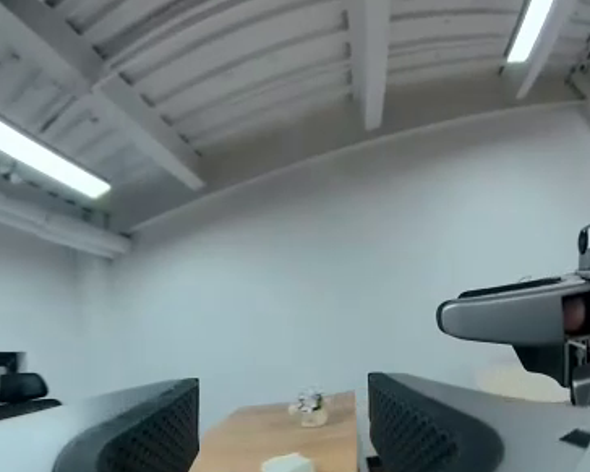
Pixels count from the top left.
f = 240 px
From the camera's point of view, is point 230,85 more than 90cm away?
yep
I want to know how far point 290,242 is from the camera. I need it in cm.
around 207.1cm
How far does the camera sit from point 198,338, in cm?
around 201.5cm
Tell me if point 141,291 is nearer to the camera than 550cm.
yep
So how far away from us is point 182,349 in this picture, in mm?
around 2015mm
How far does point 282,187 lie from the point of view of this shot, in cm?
around 221.9cm
